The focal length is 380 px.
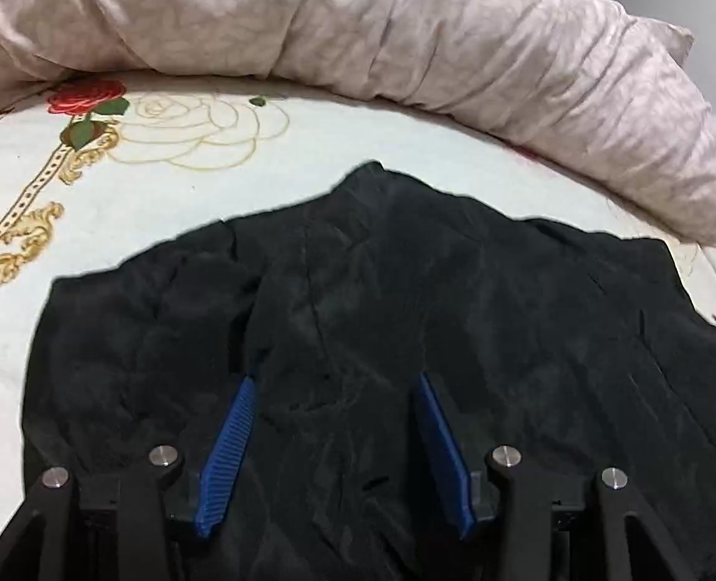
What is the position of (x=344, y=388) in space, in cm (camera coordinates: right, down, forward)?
(-0.4, 3.1, 11.7)

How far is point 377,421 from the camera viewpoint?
0.368 ft

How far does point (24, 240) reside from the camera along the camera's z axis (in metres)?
0.175

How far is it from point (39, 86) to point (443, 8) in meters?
0.463

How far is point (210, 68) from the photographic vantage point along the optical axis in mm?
341

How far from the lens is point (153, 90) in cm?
32.0

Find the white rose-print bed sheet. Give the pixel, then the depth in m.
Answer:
(227,179), 0.256 m

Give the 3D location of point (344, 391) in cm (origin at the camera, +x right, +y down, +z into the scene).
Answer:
(-0.4, 3.1, 11.6)

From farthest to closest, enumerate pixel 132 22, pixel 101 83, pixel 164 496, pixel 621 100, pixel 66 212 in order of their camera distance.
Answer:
pixel 621 100 → pixel 101 83 → pixel 132 22 → pixel 66 212 → pixel 164 496

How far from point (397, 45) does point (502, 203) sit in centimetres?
20.3

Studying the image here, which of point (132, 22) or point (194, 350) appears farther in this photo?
point (132, 22)

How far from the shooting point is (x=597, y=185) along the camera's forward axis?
0.448m

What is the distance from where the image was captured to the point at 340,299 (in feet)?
0.427

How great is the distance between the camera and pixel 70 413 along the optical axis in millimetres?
95

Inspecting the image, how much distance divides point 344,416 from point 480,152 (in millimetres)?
370

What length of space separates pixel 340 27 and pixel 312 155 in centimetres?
15.9

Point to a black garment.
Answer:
(401,304)

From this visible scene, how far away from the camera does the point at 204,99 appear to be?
1.070 feet

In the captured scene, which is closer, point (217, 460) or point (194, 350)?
point (217, 460)
